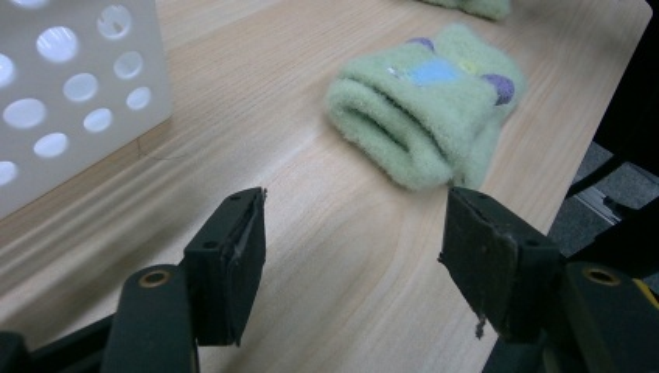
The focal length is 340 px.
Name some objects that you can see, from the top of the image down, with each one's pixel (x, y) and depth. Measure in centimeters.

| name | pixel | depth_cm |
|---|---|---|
| white perforated plastic basket | [81, 80] | 9.5 |
| green fuzzy sock | [429, 112] | 13.9 |

